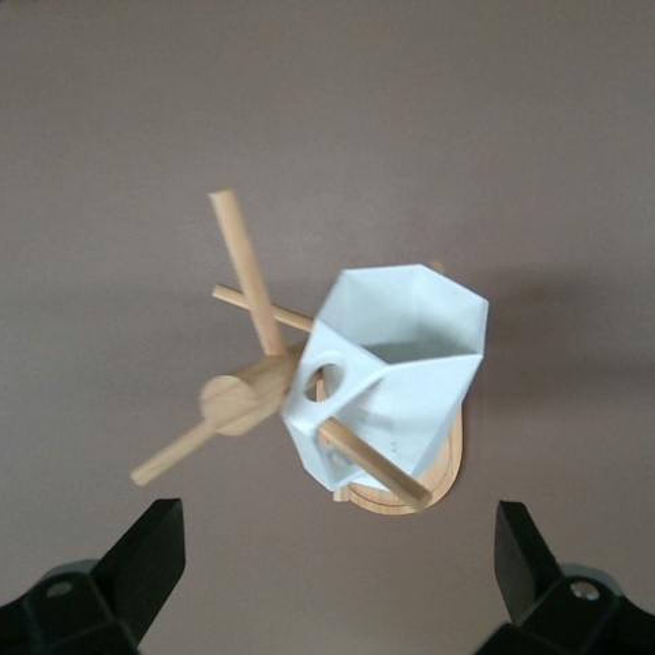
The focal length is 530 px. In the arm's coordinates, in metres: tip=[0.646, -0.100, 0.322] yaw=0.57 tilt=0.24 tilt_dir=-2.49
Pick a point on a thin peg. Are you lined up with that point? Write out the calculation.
Thin peg: pixel (373, 460)
Where the gripper would land: (375, 476)
Gap right in the picture: about -0.001 m
Gap up in the picture: about 0.006 m
Picture right, in the arm's axes = (cos(yaw), sin(yaw)) = (cos(0.57), sin(0.57)) = (0.842, 0.540)
Picture up, in the arm's axes = (-sin(yaw), cos(yaw)) = (-0.540, 0.842)
Move = gap right * picture right + gap up * picture up = -0.001 * (0.842, 0.540) + 0.006 * (-0.540, 0.842) = (-0.004, 0.005) m
Goal = tip + move = (0.646, -0.100) + (-0.004, 0.005) = (0.642, -0.095) m
Distance to move = sqrt((-0.004)^2 + 0.005^2) = 0.006 m
Lined up (within 0.02 m)? 0.006 < 0.02, so yes
